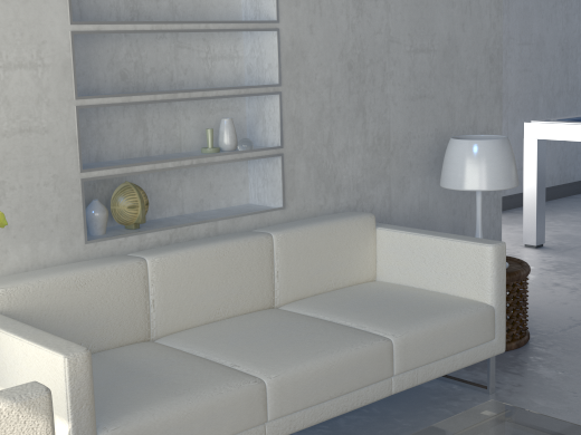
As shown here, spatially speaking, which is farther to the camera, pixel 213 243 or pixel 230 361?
pixel 213 243

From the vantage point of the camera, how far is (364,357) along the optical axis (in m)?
3.26

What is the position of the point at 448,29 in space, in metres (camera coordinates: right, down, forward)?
(0.75, -0.89, 4.67)

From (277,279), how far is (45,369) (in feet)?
4.37

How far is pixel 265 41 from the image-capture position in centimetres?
402

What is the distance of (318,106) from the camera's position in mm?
4160

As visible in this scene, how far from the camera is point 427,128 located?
4.64 meters

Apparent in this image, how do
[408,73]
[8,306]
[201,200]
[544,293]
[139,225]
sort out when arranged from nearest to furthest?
[8,306]
[139,225]
[201,200]
[408,73]
[544,293]

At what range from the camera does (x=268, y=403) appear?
118 inches

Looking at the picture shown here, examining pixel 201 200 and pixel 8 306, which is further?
pixel 201 200

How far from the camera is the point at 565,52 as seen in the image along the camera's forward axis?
8.23 meters

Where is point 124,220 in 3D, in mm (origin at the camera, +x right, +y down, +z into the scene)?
(-613, 10, 3681)

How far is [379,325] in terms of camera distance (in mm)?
3474

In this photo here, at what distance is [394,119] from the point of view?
177 inches

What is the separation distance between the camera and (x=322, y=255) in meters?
3.93

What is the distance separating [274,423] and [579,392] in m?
1.39

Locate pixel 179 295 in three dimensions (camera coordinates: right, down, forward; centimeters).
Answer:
(-39, 27, 348)

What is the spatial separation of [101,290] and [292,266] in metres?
0.84

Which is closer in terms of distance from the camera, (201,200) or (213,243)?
(213,243)

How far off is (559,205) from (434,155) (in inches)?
144

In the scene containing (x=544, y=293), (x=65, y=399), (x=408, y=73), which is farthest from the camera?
(x=544, y=293)

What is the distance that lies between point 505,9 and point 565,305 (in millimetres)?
3304

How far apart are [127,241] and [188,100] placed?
692 millimetres
